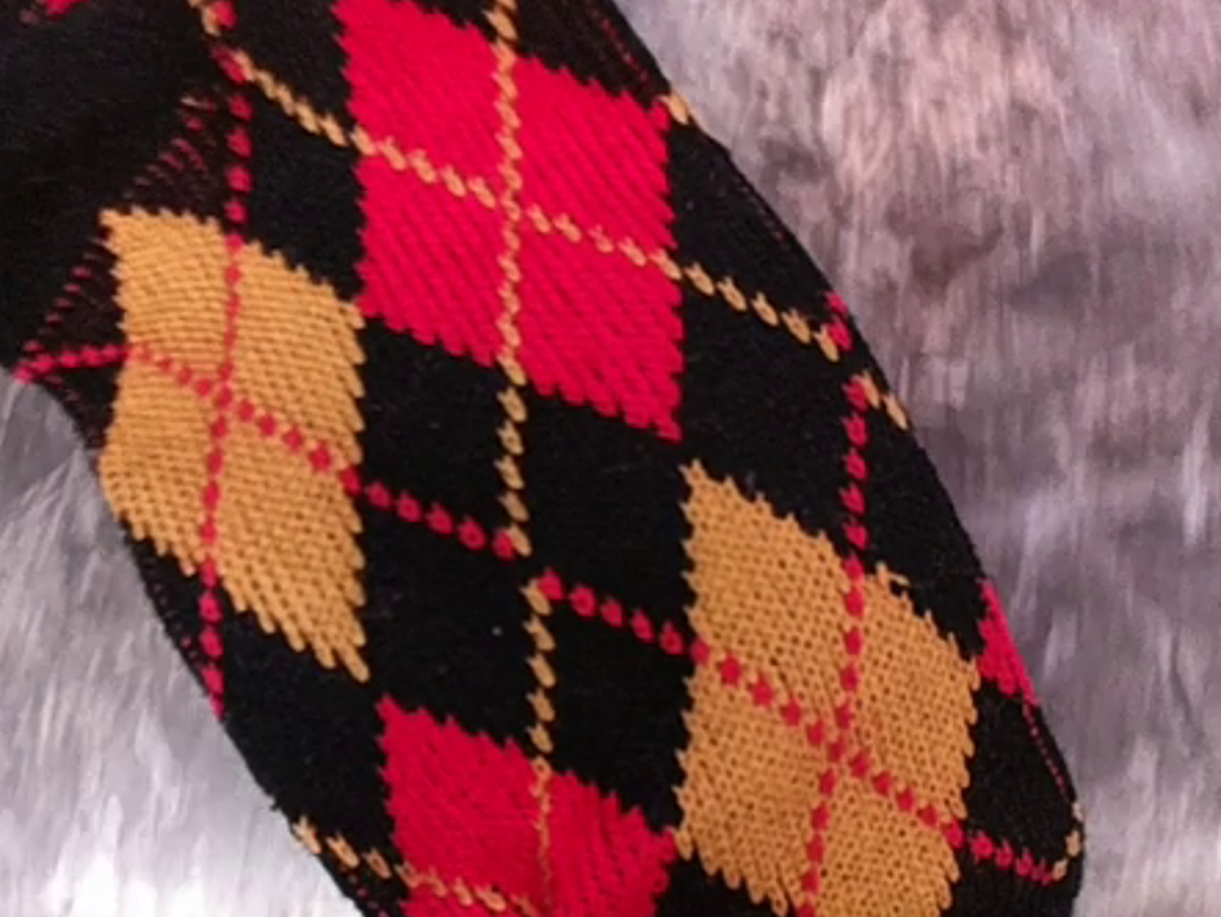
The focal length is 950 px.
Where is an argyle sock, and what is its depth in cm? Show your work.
Location: (551, 545)
Edge pixels: (241, 753), (816, 270)
Size in the image = sqrt((816 - 241)**2 + (753 - 270)**2) = 751 px
Real size ~ 7.6 cm
Distance from the camera = focal length * real size / size in the image = 950 * 7.6 / 751 = 9.6 cm
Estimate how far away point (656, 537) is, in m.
0.090
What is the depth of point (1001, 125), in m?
0.091
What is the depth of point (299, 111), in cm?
8.9
